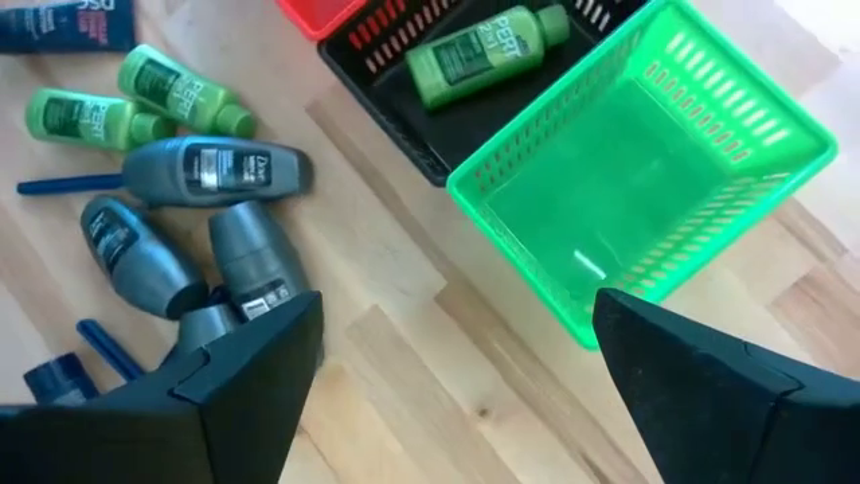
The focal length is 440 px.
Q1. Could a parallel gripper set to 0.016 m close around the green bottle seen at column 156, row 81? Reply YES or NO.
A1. NO

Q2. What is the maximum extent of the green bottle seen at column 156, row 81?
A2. 0.099 m

